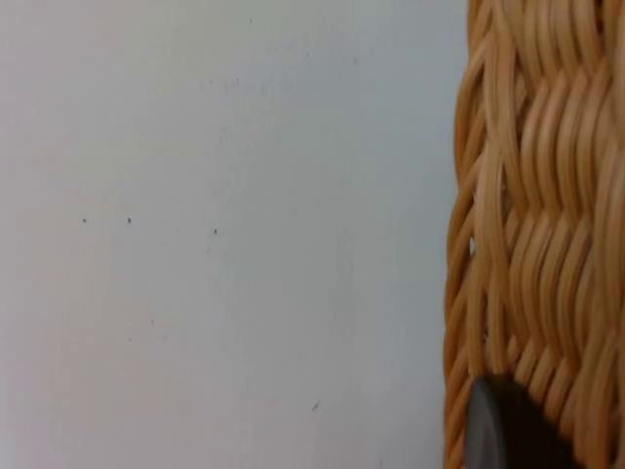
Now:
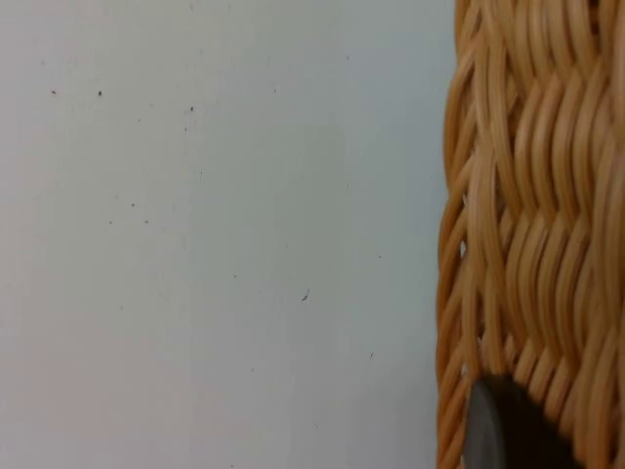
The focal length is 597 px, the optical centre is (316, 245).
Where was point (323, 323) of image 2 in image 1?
[343, 434]
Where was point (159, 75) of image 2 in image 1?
[198, 192]
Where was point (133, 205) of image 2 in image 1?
[164, 316]
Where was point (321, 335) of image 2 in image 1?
[341, 446]
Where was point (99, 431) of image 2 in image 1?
out of view
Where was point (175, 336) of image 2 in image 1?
[195, 448]
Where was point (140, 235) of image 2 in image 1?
[168, 346]
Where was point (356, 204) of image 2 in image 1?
[381, 314]
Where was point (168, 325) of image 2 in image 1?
[189, 437]
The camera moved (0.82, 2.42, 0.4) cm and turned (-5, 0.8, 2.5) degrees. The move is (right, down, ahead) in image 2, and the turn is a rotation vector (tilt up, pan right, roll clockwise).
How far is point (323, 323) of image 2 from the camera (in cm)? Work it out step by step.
In image 1: (343, 434)
Lens distortion: small
With the camera's turn undone = (343, 434) rotated by (5, -0.8, -2.5) degrees = (341, 377)
Parallax in y = 377 - 323 = 54 px
Pixels from centre = 377 - 245 = 132 px
Depth = (focal length * move down - pixels from centre * move ahead) / parallax = (597 * 2.42 - 132 * 0.4) / 54 = (1444.74 - 52.8) / 54 = 1391.94 / 54 = 25.8 cm
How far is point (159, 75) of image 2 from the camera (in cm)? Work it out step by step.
In image 1: (198, 192)
Lens distortion: small
With the camera's turn undone = (198, 192) rotated by (5, -0.8, -2.5) degrees = (185, 144)
Parallax in y = 144 - 75 = 69 px
Pixels from centre = 144 - 245 = -101 px
Depth = (focal length * move down - pixels from centre * move ahead) / parallax = (597 * 2.42 - (-101) * 0.4) / 69 = (1444.74 - (-40.4)) / 69 = 1485.14 / 69 = 21.5 cm
